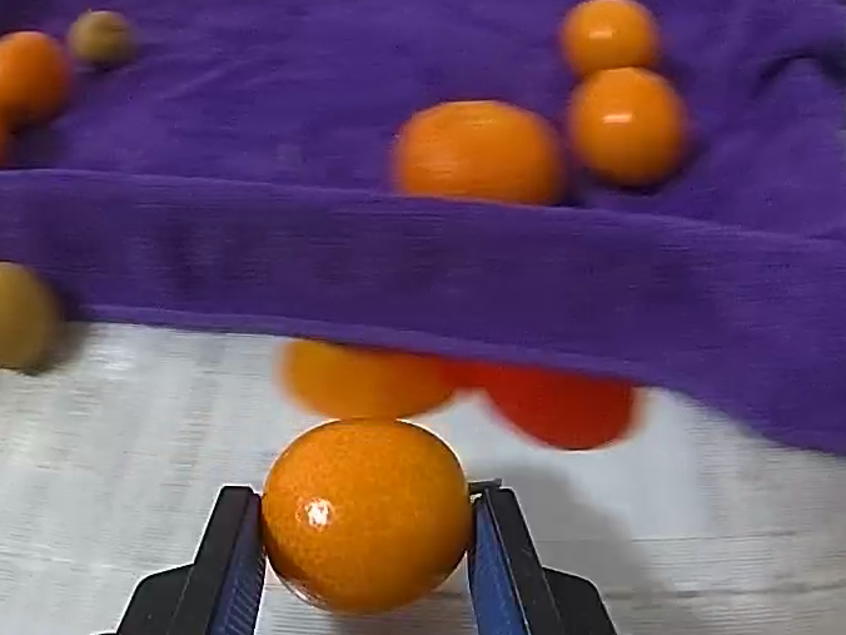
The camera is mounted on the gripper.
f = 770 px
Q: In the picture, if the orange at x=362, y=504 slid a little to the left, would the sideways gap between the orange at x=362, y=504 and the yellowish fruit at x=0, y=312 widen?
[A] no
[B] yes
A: A
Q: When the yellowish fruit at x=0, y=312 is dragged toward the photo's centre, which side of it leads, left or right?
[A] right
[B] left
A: A
